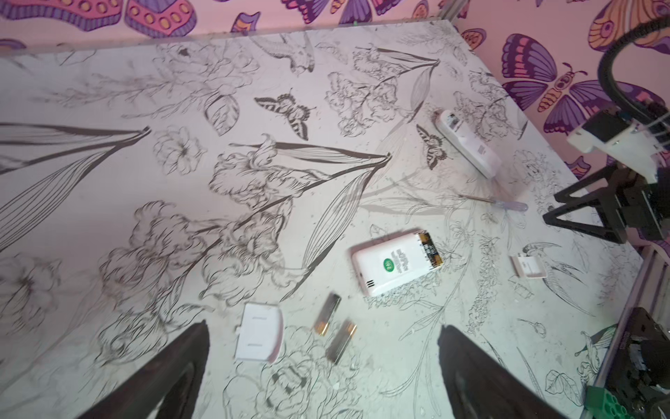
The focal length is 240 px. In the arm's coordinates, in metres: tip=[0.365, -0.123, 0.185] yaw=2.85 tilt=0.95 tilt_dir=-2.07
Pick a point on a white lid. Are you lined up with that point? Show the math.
White lid: pixel (259, 337)
Where the gripper would land if it went straight down: (270, 334)
Offset right in the picture ≈ -0.011 m
Offset up in the picture ≈ -0.003 m
Picture right, in the arm's axes = (cos(yaw), sin(yaw)) = (cos(2.85), sin(2.85)) = (-0.958, 0.287)
Picture up, in the arm's axes = (-sin(yaw), cos(yaw)) = (-0.287, -0.958)
Move = offset right × picture right + offset up × picture up = -0.011 × (-0.958, 0.287) + (-0.003) × (-0.287, -0.958) = (0.011, 0.000) m
New position = tip + move = (0.365, -0.123) + (0.011, 0.000) = (0.376, -0.123) m
Length of the move = √(0.011² + 0.000²) = 0.011 m
Lined up (within 0.02 m)? 0.011 < 0.02, so yes
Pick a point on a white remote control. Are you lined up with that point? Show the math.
White remote control: pixel (389, 266)
Where the gripper would land if it went straight down: (270, 334)
Offset right in the picture ≈ 0.139 m
Offset up in the picture ≈ 0.070 m
Picture right, in the arm's axes = (cos(yaw), sin(yaw)) = (cos(2.85), sin(2.85)) = (-0.958, 0.287)
Picture up, in the arm's axes = (-sin(yaw), cos(yaw)) = (-0.287, -0.958)
Move = offset right × picture right + offset up × picture up = 0.139 × (-0.958, 0.287) + 0.070 × (-0.287, -0.958) = (-0.153, -0.027) m
New position = tip + move = (0.365, -0.123) + (-0.153, -0.027) = (0.212, -0.150) m
Length of the move = √((-0.153)² + (-0.027)²) = 0.155 m
Lined up (within 0.02 m)? 0.155 ≥ 0.02, so no
